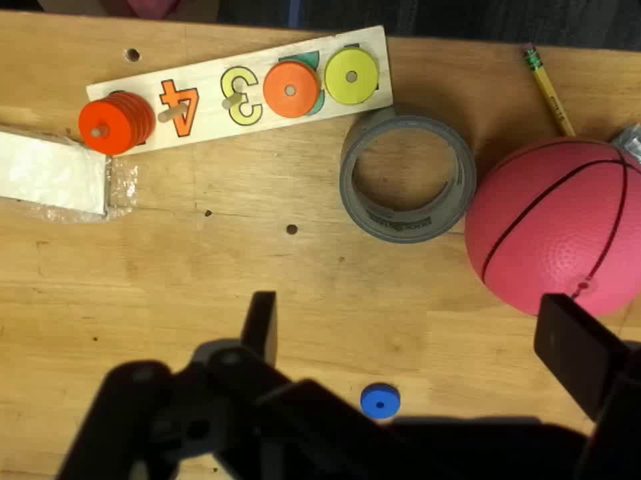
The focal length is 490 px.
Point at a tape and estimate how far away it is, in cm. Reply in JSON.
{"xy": [416, 225], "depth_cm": 35.9}
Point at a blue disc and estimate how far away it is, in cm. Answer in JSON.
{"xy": [381, 397], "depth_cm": 46.7}
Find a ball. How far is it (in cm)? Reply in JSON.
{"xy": [568, 211], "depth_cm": 27.2}
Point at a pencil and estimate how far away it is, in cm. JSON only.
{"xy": [532, 57], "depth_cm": 32.9}
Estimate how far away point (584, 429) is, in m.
0.48
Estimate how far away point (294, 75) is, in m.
0.32
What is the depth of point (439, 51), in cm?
33.7
